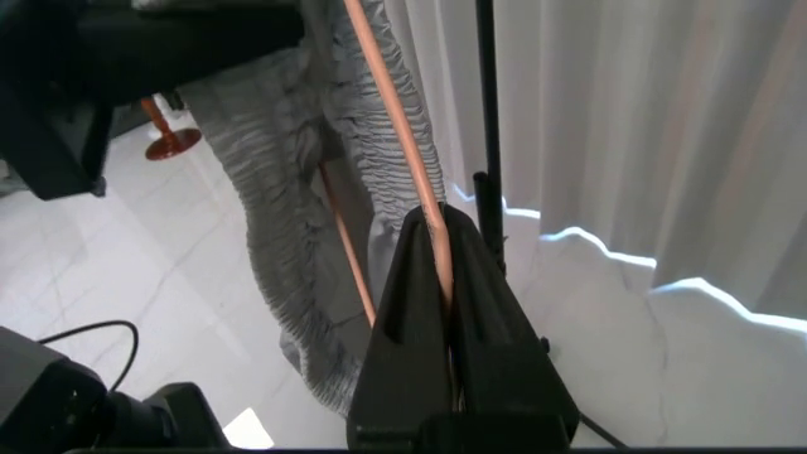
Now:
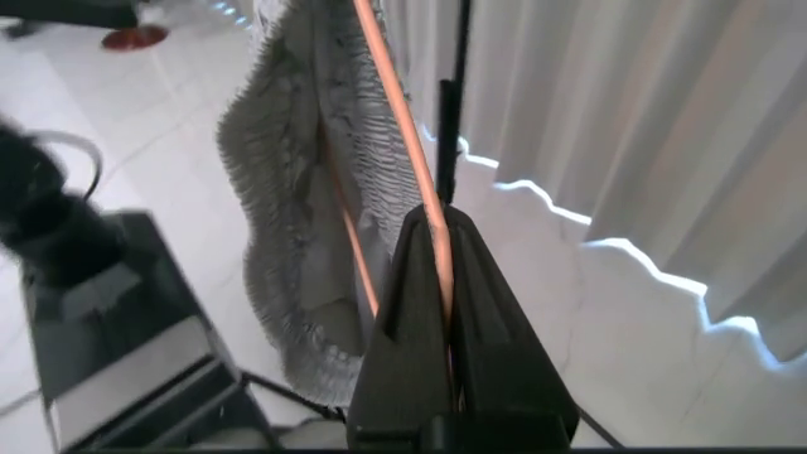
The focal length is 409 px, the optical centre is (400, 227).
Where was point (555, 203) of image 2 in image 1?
[610, 248]
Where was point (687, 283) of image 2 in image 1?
[787, 321]
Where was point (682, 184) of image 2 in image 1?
[757, 216]
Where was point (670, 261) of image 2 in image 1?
[761, 300]
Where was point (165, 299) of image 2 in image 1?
out of view
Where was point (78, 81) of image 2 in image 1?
[130, 192]
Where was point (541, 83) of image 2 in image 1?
[573, 130]
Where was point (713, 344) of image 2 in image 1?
out of view
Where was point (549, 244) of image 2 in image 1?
[613, 294]
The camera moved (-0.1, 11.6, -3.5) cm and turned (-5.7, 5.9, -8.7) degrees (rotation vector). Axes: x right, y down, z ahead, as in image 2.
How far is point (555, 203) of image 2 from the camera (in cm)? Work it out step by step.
Match in image 1: (610, 248)
Lens distortion: small
With the camera's turn undone = (610, 248) rotated by (5.7, -5.9, 8.7) degrees = (557, 234)
Shift in y = 234 - 203 = 31 px
Pixels from centre = 234 - 227 = 7 px
Depth = (focal length · move down - pixels from centre · move ahead) / shift = (409 · 11.6 - 7 · (-3.5)) / 31 = (4744.4 - (-24.5)) / 31 = 4768.9 / 31 = 153.8 cm
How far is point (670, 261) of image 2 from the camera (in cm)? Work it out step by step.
Match in image 1: (761, 300)
Lens distortion: small
With the camera's turn undone = (761, 300) rotated by (5.7, -5.9, 8.7) degrees = (676, 300)
Shift in y = 300 - 261 = 39 px
Pixels from centre = 300 - 227 = 73 px
Depth = (focal length · move down - pixels from centre · move ahead) / shift = (409 · 11.6 - 73 · (-3.5)) / 39 = (4744.4 - (-255.5)) / 39 = 4999.9 / 39 = 128.2 cm
